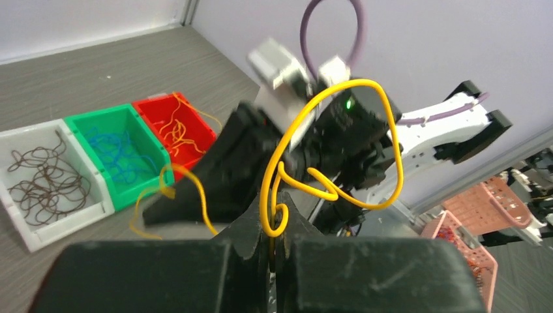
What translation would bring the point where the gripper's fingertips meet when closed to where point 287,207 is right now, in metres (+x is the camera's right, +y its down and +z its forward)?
(0.007, 0.001, -0.038)

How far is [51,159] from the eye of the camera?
48.5 centimetres

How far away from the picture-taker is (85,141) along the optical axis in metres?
0.48

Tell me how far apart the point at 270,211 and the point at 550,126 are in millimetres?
864

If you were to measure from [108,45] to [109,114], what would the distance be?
314 millimetres

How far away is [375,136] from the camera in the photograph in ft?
0.87

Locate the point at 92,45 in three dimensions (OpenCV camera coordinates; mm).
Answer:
(-468, -287, 712)

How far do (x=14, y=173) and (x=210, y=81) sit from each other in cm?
52.1

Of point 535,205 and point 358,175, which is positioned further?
point 535,205

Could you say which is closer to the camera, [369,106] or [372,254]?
[372,254]

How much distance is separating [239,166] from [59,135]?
0.42m

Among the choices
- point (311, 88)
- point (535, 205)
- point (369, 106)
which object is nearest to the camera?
point (311, 88)

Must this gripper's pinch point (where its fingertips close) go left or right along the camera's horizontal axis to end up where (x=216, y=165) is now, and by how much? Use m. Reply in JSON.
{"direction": "left", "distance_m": 0.047}

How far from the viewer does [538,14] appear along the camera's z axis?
57.9 cm

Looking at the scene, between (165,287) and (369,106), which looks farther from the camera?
(369,106)

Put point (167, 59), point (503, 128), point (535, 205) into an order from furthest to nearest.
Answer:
point (535, 205) → point (167, 59) → point (503, 128)

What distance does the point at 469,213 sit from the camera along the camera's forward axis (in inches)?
38.43

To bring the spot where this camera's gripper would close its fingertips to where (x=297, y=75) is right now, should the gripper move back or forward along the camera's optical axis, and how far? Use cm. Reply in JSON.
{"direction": "forward", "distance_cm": 4.4}

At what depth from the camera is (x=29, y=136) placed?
0.45 meters

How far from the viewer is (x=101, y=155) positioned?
556 millimetres

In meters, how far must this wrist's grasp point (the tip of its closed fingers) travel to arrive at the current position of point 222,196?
0.10

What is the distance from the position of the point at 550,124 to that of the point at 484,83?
177 millimetres

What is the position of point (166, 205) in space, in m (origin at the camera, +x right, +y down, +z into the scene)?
(-0.089, 0.039, 0.230)

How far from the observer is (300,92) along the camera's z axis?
0.664ft

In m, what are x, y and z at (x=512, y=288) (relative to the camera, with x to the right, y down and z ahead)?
(1.712, 0.945, 2.025)

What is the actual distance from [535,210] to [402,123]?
1.25 metres

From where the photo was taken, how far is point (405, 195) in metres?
0.94
